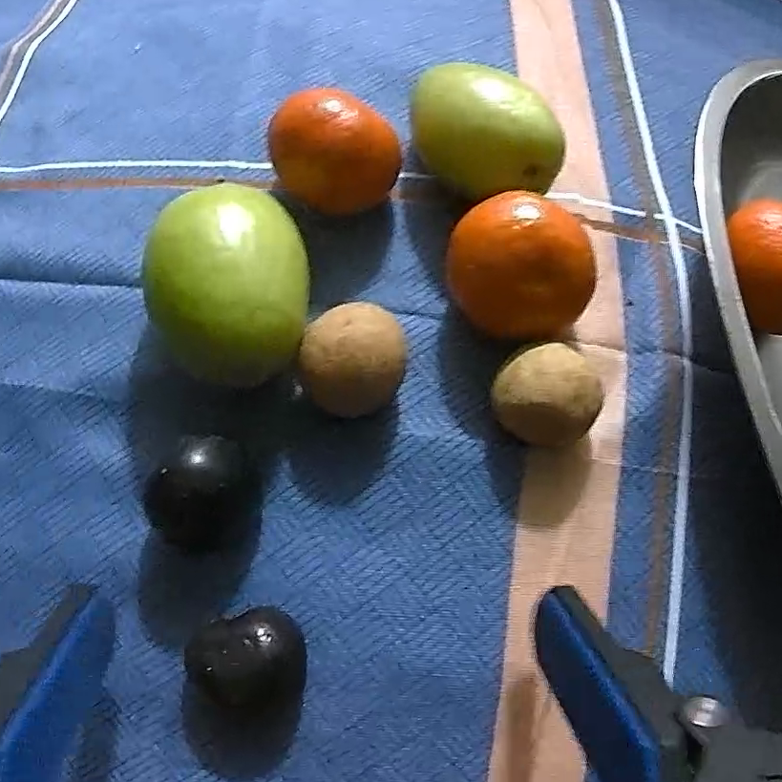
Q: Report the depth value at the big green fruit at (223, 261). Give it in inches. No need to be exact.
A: 5
